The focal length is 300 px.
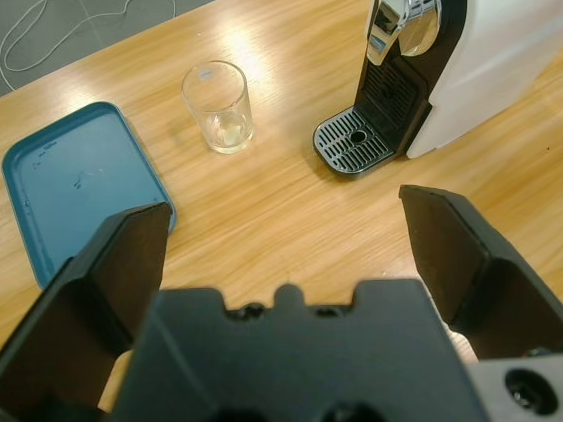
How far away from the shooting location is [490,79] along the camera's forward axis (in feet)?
0.940

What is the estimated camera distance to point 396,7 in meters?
0.221

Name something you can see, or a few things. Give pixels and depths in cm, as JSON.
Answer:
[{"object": "drip grille", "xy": [354, 143], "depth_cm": 36.1}]

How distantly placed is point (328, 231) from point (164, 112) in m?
0.284

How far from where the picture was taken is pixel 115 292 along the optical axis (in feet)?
0.260

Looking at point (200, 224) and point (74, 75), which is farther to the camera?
point (74, 75)

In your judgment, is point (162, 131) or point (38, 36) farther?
point (38, 36)

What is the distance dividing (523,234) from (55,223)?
0.554 m

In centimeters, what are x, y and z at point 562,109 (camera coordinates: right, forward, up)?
(37.8, 39.4, 13.7)

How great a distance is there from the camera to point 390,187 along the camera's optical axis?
0.363 metres

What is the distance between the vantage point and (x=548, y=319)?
60 millimetres

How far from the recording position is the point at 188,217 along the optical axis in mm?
362

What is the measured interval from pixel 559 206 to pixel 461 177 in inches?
4.50

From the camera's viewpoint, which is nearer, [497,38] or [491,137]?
[497,38]

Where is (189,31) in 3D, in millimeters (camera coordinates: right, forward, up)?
(-146, 484, 284)

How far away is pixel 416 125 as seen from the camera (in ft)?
1.021

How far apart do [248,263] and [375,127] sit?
22.0 centimetres

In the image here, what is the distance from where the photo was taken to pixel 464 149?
1.240ft
